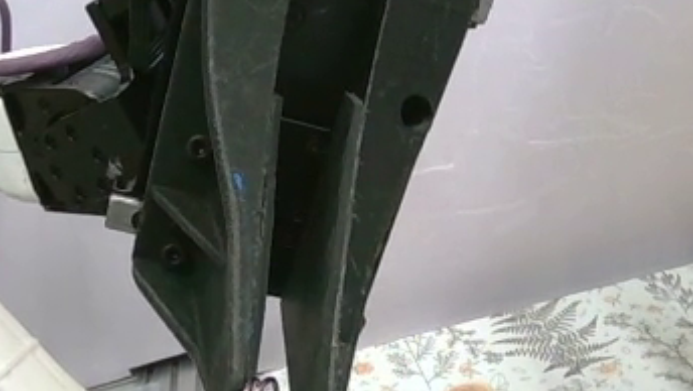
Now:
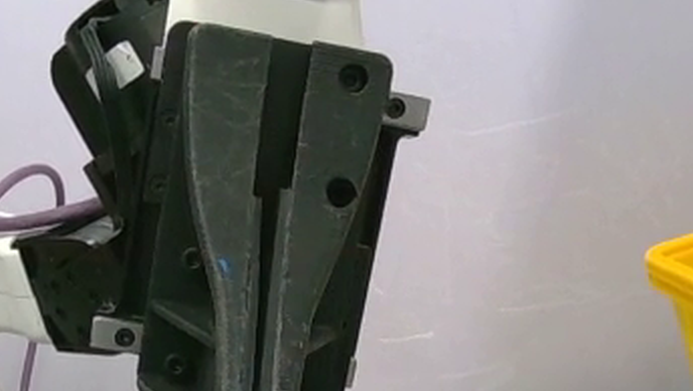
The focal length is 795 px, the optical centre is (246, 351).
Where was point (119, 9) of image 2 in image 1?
moved
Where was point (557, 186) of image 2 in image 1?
out of view
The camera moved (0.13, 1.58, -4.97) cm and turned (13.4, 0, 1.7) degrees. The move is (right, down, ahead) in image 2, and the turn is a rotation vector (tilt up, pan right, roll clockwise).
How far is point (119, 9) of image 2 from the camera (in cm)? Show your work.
Same point in image 1: it moved, so can't triangulate
Estimated depth ≈ 28.2 cm
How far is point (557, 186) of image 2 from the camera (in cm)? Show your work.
Same point in image 1: out of view, so can't triangulate
Estimated depth ≈ 79.6 cm
